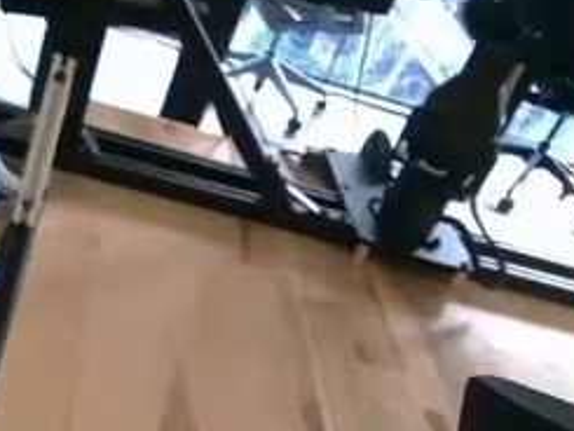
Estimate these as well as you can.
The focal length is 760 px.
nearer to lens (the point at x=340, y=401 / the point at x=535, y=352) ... The point at x=340, y=401
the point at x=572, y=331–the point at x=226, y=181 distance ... 37.2 centimetres
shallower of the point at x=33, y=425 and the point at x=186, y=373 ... The point at x=33, y=425
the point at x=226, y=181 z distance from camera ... 78.1 centimetres
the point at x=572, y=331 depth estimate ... 80.6 centimetres
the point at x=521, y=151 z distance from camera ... 383.4 centimetres
